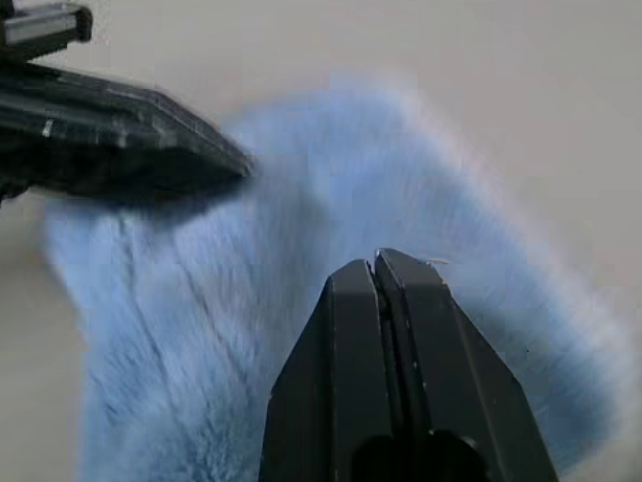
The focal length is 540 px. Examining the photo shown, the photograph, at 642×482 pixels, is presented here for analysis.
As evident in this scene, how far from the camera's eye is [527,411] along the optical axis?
6.5 cm

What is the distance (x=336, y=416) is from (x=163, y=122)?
11.4 cm

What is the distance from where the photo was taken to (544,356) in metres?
0.100

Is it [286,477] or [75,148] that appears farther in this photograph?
[75,148]

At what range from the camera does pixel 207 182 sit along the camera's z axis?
6.03 inches

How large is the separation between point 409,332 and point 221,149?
0.323 feet

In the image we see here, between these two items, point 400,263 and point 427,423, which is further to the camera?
point 400,263

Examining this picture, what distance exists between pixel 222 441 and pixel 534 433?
49 millimetres

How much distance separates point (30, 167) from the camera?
15.3 centimetres

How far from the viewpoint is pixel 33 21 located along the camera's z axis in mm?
163

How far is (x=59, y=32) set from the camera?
17.3 centimetres

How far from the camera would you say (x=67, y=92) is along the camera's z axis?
0.150m

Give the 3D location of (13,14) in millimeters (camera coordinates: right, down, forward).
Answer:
(-88, -65, 154)

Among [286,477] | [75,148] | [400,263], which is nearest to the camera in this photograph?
[286,477]

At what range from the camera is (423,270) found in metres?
0.084

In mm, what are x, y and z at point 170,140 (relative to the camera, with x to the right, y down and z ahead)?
(-41, -27, 148)

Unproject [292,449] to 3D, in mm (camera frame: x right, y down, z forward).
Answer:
(-3, 23, 59)

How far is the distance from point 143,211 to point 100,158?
0.020m

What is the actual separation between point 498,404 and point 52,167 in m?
0.140

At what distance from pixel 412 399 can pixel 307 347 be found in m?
0.016

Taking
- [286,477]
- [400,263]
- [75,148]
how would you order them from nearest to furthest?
[286,477], [400,263], [75,148]

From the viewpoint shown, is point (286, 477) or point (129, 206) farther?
point (129, 206)

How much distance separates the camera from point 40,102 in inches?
5.68
